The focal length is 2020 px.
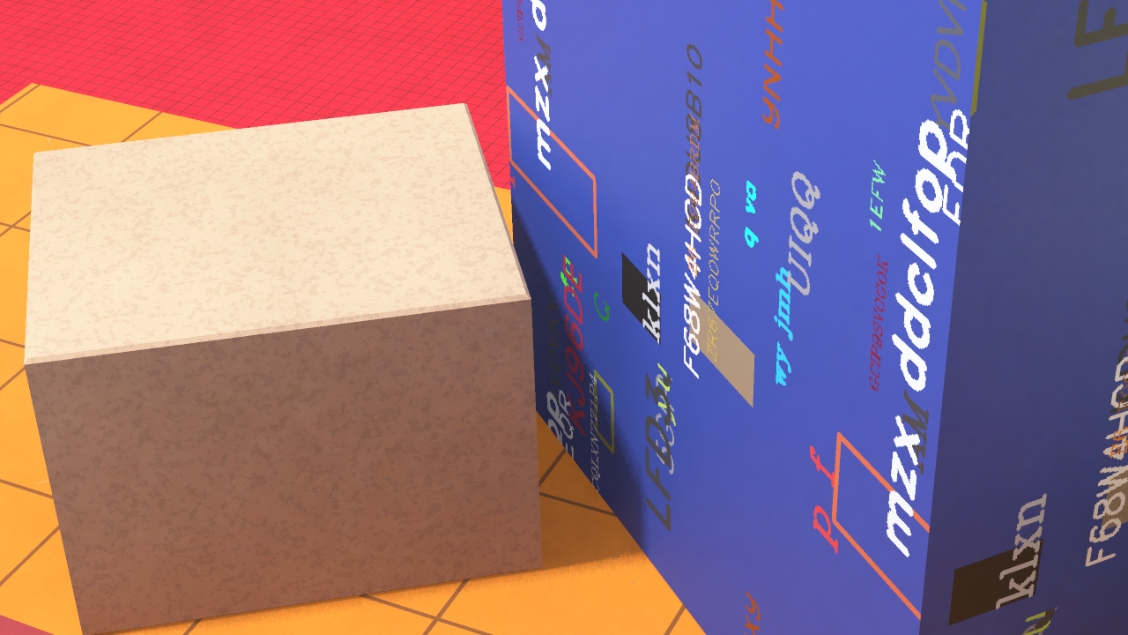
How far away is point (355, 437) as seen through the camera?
387mm

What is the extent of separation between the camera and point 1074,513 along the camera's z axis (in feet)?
1.031

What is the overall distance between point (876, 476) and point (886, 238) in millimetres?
42

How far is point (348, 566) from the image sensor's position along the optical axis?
0.405m

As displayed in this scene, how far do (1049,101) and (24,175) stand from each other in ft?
1.178

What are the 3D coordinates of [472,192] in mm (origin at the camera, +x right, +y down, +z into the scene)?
(-18, -25, 409)

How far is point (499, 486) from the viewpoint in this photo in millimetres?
401

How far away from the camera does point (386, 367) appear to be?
0.380 meters

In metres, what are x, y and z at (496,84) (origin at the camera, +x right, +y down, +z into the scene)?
(-0.075, -0.260, 2.250)

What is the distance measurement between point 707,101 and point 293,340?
9.2 centimetres

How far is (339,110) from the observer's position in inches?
86.94

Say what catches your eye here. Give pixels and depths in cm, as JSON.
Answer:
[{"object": "box", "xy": [280, 366], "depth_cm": 37.5}]

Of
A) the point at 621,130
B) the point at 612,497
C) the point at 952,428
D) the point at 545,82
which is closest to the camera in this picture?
the point at 952,428

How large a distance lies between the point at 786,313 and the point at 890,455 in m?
0.033

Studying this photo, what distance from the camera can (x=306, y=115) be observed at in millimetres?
2202

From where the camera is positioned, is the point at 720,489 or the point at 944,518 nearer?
the point at 944,518

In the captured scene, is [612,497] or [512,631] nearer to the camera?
[512,631]

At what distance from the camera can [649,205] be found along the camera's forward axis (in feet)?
1.205
